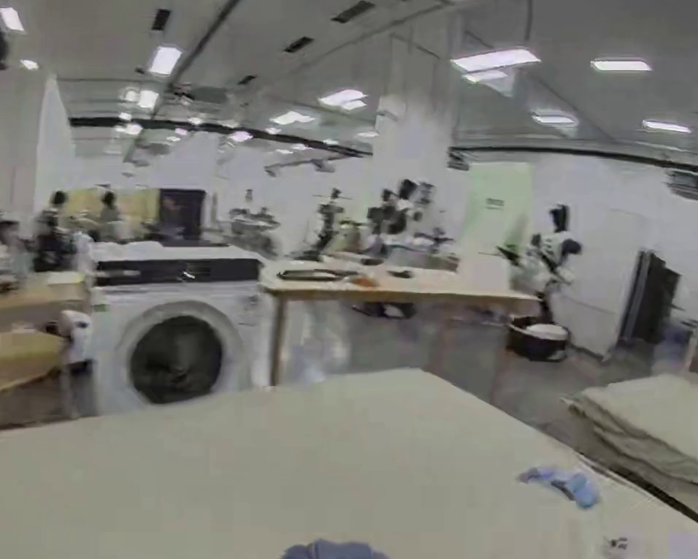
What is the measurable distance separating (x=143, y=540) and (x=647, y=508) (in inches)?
37.23

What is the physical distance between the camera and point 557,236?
12.416ft

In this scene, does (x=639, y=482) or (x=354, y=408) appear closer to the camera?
(x=354, y=408)

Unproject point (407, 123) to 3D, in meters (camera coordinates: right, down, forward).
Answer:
(0.952, -2.627, 6.703)

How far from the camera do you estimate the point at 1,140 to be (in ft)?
13.658

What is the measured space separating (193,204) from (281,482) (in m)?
7.240

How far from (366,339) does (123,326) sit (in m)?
2.868

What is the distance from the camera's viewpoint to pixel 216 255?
1383 millimetres

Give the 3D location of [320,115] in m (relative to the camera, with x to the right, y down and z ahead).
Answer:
(-0.580, -3.641, 8.843)

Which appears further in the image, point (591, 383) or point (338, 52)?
point (338, 52)

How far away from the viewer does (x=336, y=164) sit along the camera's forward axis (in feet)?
28.072

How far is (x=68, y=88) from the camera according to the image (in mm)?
6485

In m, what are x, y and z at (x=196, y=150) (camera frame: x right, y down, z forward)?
(-2.941, -2.686, 7.840)

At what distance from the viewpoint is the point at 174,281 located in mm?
1258

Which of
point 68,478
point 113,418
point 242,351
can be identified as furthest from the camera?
point 242,351

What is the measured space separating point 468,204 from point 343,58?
4283 mm

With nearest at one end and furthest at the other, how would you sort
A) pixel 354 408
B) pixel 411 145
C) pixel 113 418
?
pixel 113 418, pixel 354 408, pixel 411 145

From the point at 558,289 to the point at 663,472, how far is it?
2.965 m

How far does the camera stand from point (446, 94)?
272.86 inches

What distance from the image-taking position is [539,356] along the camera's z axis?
374.3 cm

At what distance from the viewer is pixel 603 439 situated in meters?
1.463

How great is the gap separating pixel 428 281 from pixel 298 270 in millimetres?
773

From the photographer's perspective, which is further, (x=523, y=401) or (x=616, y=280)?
(x=616, y=280)
